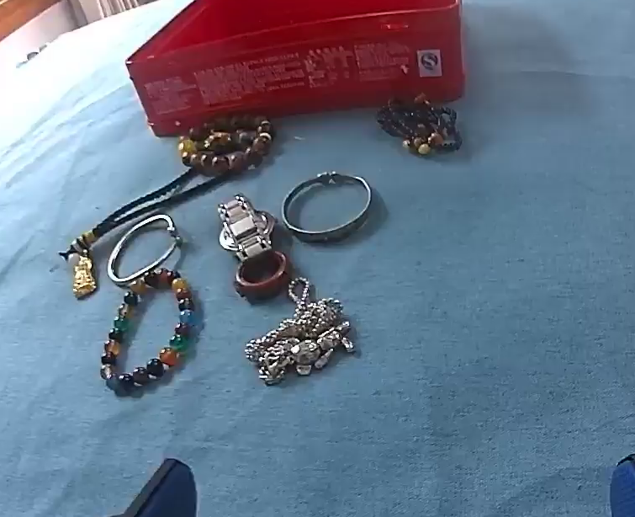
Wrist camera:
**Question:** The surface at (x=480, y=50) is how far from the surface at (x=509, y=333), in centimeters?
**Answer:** about 28.6 centimeters

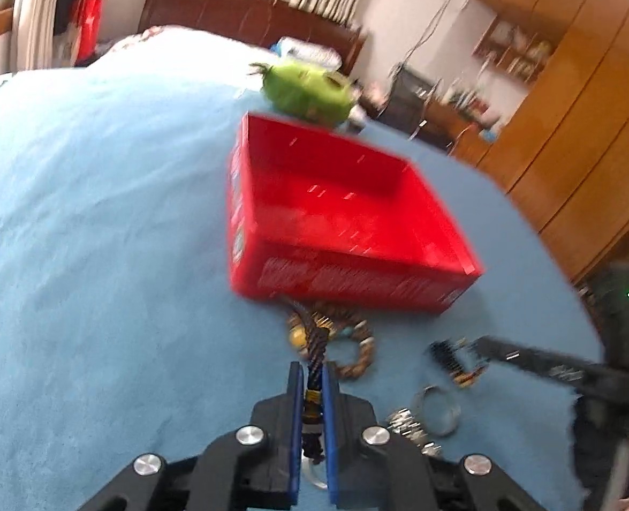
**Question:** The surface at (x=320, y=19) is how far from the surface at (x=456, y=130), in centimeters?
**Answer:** about 141.7 centimeters

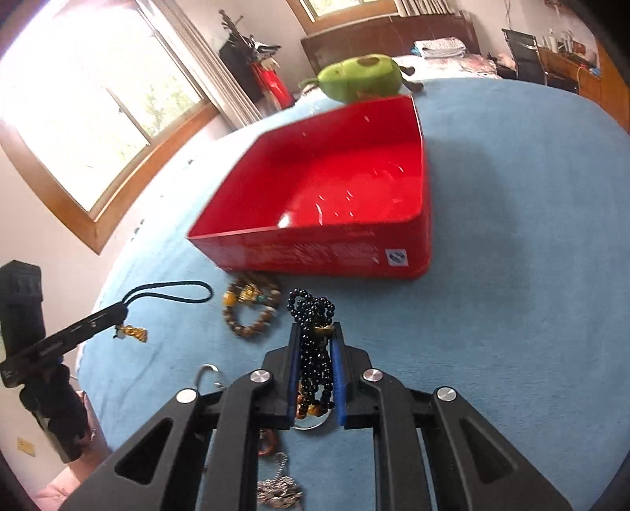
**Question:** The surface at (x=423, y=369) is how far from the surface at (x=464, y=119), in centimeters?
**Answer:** about 36.4 centimeters

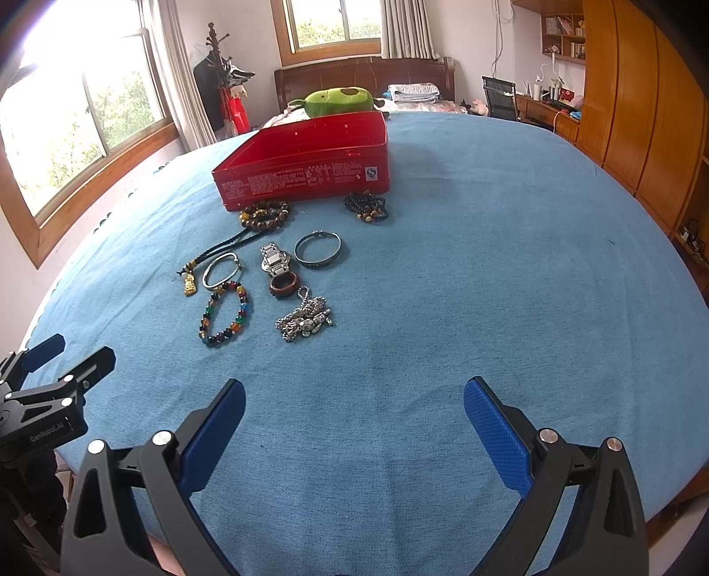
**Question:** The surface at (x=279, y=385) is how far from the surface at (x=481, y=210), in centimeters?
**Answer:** about 29.5 centimeters

